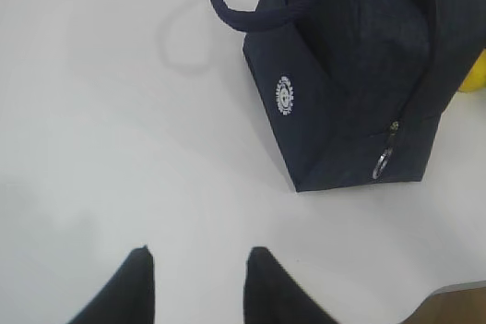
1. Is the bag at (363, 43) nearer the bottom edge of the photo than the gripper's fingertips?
no
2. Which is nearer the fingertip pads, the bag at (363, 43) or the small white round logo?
bag
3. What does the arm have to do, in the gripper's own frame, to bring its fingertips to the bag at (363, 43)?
right 4.5 inches / up 1.4 inches / forward 8.7 inches
